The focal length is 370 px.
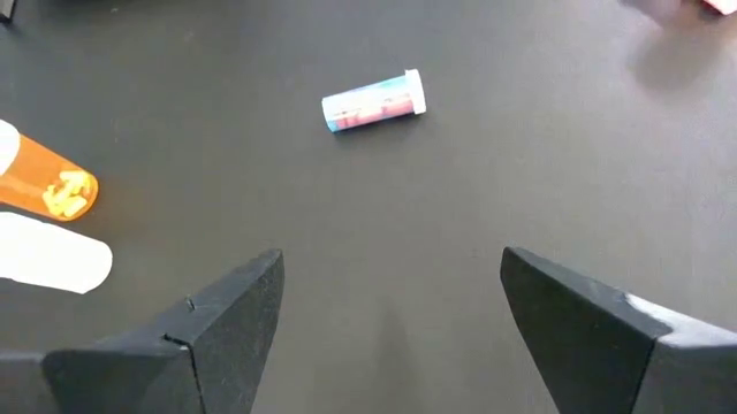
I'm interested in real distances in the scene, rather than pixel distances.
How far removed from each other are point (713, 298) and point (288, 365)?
0.210m

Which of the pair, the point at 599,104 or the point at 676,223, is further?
the point at 599,104

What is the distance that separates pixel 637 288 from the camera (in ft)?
0.596

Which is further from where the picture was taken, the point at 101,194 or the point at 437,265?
the point at 101,194

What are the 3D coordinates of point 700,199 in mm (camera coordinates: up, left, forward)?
(3, -173, 192)

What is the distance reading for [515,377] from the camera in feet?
0.580

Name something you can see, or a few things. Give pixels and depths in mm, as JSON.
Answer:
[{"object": "pink bottle", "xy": [373, 102], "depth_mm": 233}]

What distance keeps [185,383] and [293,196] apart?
18.3cm

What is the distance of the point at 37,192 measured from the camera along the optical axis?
234 mm

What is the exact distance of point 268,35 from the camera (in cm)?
29.9

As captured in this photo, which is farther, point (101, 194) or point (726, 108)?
point (101, 194)

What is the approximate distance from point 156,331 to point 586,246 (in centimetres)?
19.9

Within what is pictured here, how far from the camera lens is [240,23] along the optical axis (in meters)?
0.310

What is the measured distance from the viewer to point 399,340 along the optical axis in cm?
19.3

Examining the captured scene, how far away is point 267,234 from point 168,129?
12.5cm

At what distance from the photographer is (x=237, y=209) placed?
0.790ft

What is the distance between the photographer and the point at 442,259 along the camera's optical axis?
20.5 cm

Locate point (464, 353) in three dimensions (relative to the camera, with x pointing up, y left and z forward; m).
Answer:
(-0.073, -0.049, 0.185)
